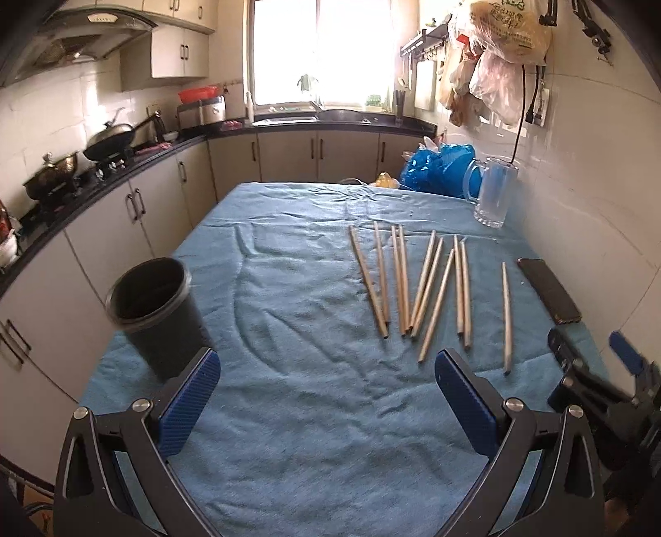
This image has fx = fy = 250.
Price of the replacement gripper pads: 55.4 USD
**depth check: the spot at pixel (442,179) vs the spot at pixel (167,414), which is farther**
The spot at pixel (442,179)

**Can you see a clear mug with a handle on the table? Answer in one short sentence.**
Yes, there is a clear mug with a handle on the table.

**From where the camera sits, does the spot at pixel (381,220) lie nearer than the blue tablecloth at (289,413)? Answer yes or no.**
No

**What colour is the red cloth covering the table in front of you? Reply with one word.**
Blue

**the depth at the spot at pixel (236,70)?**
Around 143.2 cm

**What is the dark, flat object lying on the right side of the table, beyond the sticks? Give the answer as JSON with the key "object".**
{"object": "smartphone"}

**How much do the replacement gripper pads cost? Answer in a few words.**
55.4 USD

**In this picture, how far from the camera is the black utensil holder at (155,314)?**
Around 14.8 cm

